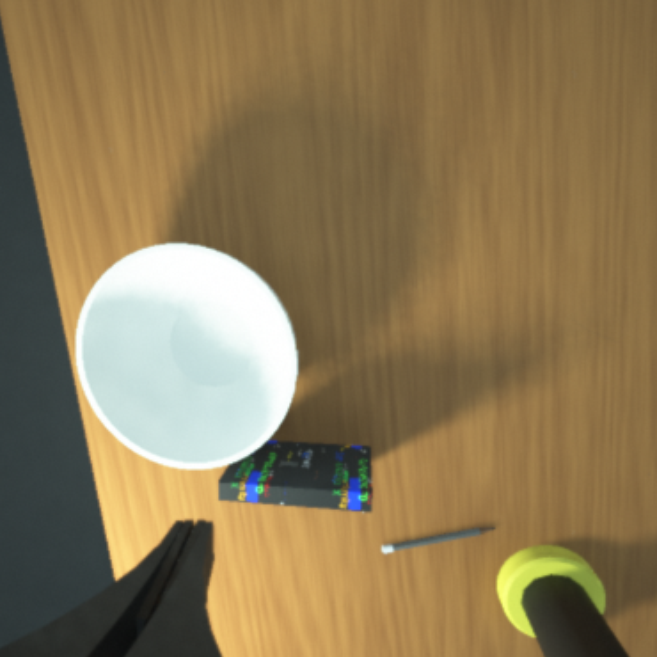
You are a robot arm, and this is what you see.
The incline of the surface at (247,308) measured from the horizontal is 35 deg.
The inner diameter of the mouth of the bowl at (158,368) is 17.9 cm.
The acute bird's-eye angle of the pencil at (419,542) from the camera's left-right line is 17 deg.
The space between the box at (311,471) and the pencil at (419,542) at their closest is 8.8 cm.
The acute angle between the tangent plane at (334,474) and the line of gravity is 0 deg.
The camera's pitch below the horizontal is 80 deg.
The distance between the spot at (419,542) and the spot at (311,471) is 14.9 cm.
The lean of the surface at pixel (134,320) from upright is 44 deg.
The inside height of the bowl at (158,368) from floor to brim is 7.0 cm.
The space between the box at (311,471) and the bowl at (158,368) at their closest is 0.7 cm.
